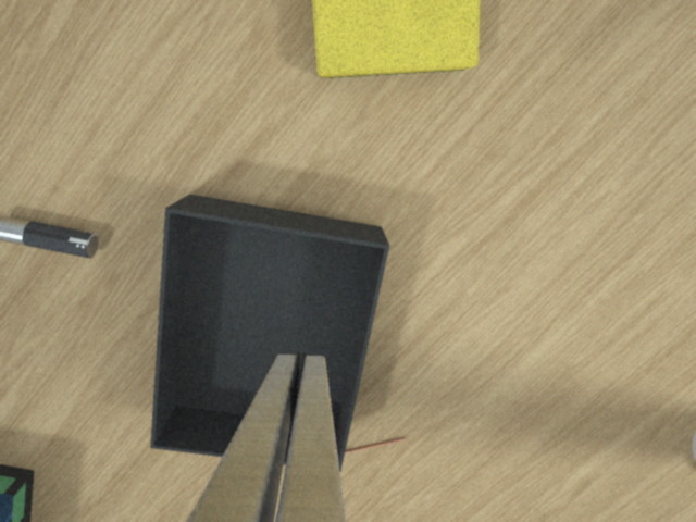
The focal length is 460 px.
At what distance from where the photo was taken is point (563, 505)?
1.427 ft

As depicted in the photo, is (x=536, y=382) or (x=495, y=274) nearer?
(x=495, y=274)

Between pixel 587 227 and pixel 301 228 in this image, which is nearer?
pixel 301 228

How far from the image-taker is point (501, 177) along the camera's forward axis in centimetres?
33.8

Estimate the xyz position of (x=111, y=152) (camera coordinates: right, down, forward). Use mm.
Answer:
(-166, -76, 324)

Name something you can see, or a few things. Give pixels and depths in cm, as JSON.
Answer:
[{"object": "sponge", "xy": [395, 36], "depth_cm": 28.2}, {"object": "bin", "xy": [257, 313], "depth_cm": 36.2}, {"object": "battery", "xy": [48, 237], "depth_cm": 32.3}]

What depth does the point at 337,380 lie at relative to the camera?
0.382 m

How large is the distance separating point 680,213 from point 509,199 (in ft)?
0.436

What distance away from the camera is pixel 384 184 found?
0.337 metres

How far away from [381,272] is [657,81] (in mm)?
235

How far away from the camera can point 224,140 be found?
32.4 cm

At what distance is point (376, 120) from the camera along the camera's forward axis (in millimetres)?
323

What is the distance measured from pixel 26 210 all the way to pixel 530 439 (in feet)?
1.467

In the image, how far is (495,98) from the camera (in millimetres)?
321

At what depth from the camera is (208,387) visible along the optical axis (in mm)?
381

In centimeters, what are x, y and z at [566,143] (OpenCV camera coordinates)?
(15.7, -8.5, 33.2)

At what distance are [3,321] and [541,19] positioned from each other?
0.451 metres
